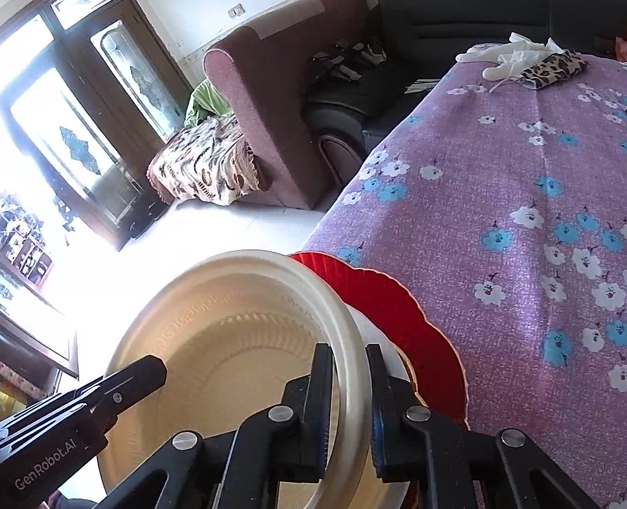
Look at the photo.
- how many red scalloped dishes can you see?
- Just one
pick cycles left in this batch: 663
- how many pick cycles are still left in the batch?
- There are 663 pick cycles left.
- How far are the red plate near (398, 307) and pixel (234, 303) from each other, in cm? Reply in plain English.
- 8.4 cm or so.
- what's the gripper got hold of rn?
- It's gripping the rim of a beige bowl.
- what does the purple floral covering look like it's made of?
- Some kind of fabric
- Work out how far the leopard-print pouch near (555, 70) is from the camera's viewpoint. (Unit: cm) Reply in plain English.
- Maybe 28.3 cm.
